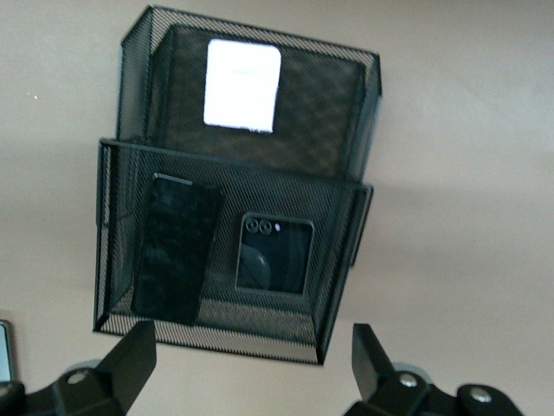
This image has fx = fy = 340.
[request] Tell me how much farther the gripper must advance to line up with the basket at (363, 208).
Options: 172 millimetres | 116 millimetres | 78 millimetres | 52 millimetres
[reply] 172 millimetres
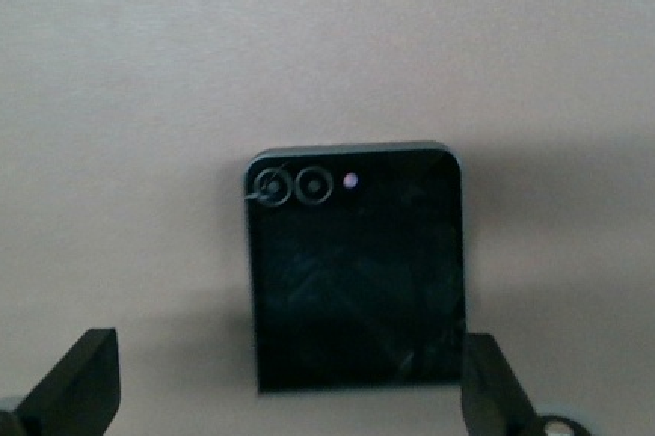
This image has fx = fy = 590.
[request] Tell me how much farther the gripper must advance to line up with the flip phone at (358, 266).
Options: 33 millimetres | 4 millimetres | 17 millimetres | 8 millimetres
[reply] 33 millimetres
